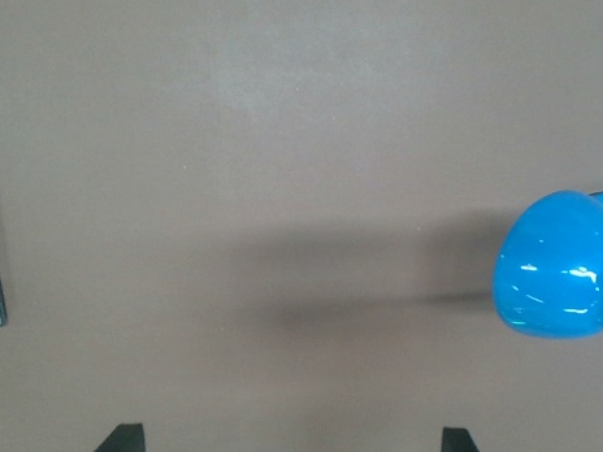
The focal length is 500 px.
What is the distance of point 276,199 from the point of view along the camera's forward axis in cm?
56.0

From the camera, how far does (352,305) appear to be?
57.7 cm

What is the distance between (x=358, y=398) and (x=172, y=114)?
1.276 ft

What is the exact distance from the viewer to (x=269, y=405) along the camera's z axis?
60.4 centimetres

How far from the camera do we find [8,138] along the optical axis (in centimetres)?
56.4

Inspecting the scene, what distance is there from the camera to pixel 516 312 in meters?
0.35

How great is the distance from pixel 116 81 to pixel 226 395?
37.7 centimetres

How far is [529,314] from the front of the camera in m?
0.34

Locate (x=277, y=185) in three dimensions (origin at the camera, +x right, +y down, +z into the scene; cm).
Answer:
(-2.6, -4.4, 55.8)

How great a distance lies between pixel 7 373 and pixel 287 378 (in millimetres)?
339

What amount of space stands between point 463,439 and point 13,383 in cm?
63.7

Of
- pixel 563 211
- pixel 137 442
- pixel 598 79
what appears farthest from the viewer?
pixel 598 79

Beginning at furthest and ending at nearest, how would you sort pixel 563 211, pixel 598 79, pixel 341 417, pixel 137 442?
pixel 341 417 → pixel 598 79 → pixel 563 211 → pixel 137 442

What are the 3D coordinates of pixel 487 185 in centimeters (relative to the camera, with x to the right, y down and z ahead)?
(20.6, -4.5, 54.6)

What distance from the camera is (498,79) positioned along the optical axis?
527 millimetres

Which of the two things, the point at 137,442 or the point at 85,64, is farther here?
the point at 85,64

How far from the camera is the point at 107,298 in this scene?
1.937 feet

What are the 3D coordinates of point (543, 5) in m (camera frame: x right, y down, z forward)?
(0.249, -0.226, 0.512)

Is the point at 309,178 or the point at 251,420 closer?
the point at 309,178

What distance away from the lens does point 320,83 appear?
53.7 cm

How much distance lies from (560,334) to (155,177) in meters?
0.43

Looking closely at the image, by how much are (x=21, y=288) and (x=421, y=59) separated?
517mm
